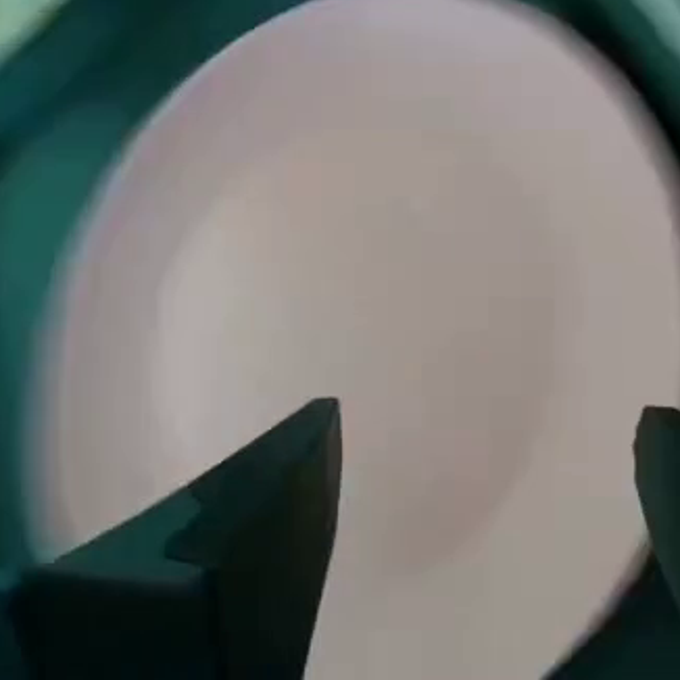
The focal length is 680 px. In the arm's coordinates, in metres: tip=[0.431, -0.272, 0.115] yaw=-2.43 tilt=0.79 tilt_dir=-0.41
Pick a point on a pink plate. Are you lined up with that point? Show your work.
Pink plate: pixel (382, 284)
Spot straight below the gripper: (594, 480)
Gap right in the picture ≈ -0.068 m
Gap up in the picture ≈ 0.070 m
Picture right, in the arm's axes = (cos(yaw), sin(yaw)) = (cos(-2.43), sin(-2.43)) = (-0.757, -0.653)
Picture up, in the arm's axes = (-sin(yaw), cos(yaw)) = (0.653, -0.757)
Move = gap right * picture right + gap up * picture up = -0.068 * (-0.757, -0.653) + 0.070 * (0.653, -0.757) = (0.097, -0.009) m
Target = tip + move = (0.431, -0.272) + (0.097, -0.009) = (0.528, -0.281) m
Length of the move = sqrt(0.097^2 + (-0.009)^2) = 0.097 m
Lined up (within 0.02 m)? 0.097 >= 0.02, so no
